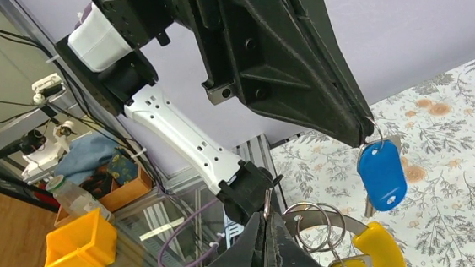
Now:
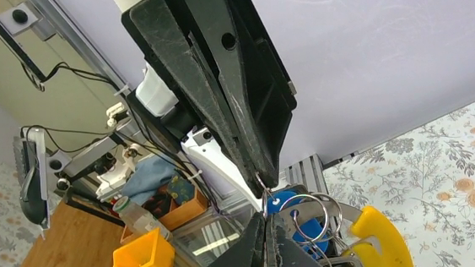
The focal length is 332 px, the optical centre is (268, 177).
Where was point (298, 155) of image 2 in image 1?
[245, 135]
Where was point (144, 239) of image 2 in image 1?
[83, 220]
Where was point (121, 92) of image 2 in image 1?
[54, 59]
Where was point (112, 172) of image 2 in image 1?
[41, 152]
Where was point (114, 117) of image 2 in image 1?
[41, 92]
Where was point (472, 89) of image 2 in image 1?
[406, 77]
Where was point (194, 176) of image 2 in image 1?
[138, 154]
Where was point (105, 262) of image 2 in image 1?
[34, 251]
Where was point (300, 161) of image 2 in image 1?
[248, 141]
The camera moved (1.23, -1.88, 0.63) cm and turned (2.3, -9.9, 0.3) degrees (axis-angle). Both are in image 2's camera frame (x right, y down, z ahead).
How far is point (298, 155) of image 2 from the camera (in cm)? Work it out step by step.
In image 1: (245, 135)
Lens distortion: small
Corrected for the turn = (245, 135) rotated by (-2.3, 9.9, -0.3) degrees = (302, 148)
Parallax in y = 148 − 155 = -7 px, too small to triangulate
Estimated depth ≈ 84.0 cm
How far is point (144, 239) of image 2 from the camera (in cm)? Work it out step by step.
In image 1: (83, 220)
Lens distortion: small
Corrected for the turn = (83, 220) rotated by (-2.3, 9.9, -0.3) degrees = (152, 231)
Parallax in x = 152 − 144 = 8 px, too small to triangulate
Estimated depth ≈ 80.2 cm
